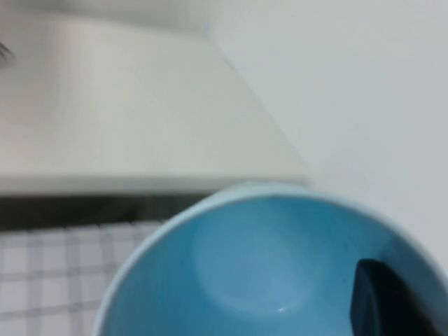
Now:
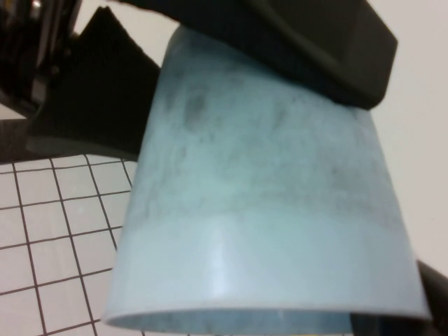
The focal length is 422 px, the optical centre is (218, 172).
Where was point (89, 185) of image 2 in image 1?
[62, 265]
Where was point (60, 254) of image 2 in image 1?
out of view
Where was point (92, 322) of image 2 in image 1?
out of view
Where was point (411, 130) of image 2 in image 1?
[399, 221]
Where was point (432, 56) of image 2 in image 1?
[415, 148]
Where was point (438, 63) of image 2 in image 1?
[421, 155]
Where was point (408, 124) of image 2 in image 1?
[396, 215]
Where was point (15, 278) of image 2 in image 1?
out of view
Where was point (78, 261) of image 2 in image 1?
out of view
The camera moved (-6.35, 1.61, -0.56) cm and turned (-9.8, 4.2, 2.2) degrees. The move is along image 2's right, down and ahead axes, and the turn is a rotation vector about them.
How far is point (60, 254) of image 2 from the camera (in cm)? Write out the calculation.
Same point in image 1: out of view, so can't triangulate
Estimated depth ≈ 43.3 cm
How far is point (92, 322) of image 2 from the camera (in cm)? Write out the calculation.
Same point in image 1: out of view, so can't triangulate
Estimated depth ≈ 39.3 cm
